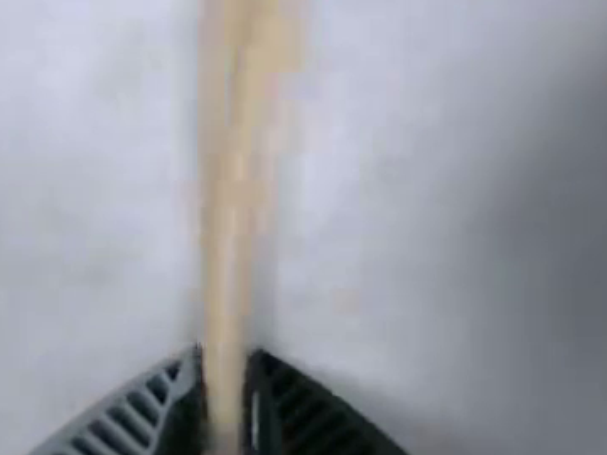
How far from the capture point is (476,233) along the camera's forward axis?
0.12m

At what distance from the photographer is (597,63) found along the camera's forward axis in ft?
0.36

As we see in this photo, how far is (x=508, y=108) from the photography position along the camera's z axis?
111 mm

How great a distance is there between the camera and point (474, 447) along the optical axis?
132mm

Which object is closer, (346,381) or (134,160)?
(134,160)

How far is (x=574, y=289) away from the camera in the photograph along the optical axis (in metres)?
0.12

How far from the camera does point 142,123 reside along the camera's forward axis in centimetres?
10.7

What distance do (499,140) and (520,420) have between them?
0.05 meters

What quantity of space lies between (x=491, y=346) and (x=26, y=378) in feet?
0.25

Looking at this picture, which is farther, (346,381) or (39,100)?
(346,381)

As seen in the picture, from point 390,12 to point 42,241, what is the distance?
60 millimetres

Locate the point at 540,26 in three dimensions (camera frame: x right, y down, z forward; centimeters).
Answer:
(3.2, -2.8, 10.8)

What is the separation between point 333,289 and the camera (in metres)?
0.12

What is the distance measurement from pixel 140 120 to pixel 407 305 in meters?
0.05

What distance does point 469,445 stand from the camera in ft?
0.43

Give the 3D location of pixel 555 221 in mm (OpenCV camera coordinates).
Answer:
(38, -1, 118)

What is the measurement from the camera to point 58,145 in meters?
0.11

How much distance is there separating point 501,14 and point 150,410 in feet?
0.24

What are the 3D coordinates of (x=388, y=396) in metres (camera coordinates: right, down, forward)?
(0.014, 0.028, 0.129)

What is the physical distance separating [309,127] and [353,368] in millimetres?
42
